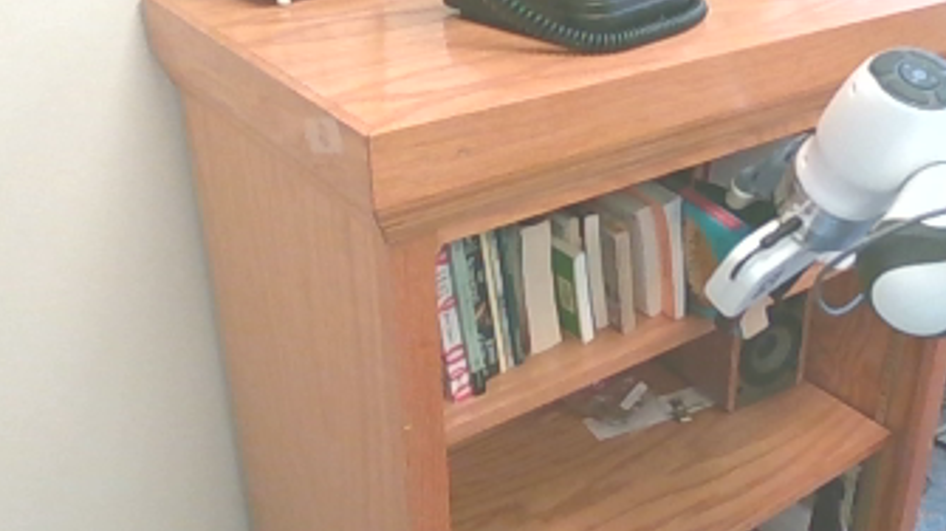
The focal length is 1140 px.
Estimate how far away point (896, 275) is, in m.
0.80
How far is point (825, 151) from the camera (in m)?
0.88
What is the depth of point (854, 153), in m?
0.86
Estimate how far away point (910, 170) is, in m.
0.86
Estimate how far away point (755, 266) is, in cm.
92.5
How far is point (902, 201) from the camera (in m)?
0.84
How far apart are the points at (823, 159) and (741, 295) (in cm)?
13.5
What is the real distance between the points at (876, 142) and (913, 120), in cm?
3.4
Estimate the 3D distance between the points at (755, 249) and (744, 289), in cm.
4.3
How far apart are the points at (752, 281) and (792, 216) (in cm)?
6.3
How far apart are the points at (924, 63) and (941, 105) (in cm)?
4.1
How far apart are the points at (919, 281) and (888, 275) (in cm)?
2.3
